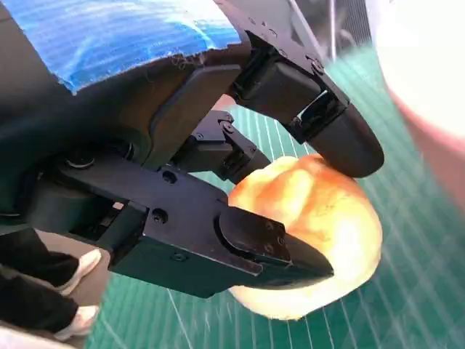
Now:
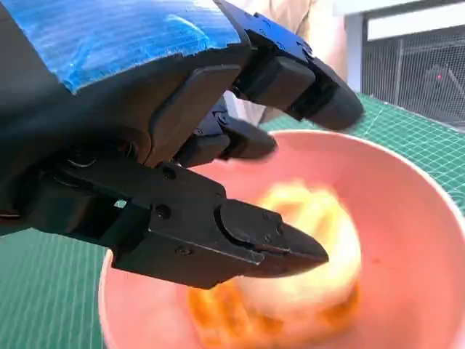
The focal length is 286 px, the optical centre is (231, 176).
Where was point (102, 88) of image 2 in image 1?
on the gripper
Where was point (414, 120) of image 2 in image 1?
out of view
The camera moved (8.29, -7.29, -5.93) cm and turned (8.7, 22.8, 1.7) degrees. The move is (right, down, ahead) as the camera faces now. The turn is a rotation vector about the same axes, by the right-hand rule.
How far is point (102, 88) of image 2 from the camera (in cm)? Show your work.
In image 1: it moves with the camera, so can't triangulate
Estimated depth ≈ 5.4 cm
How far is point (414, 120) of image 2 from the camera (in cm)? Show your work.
In image 1: out of view, so can't triangulate
Estimated depth ≈ 36.9 cm
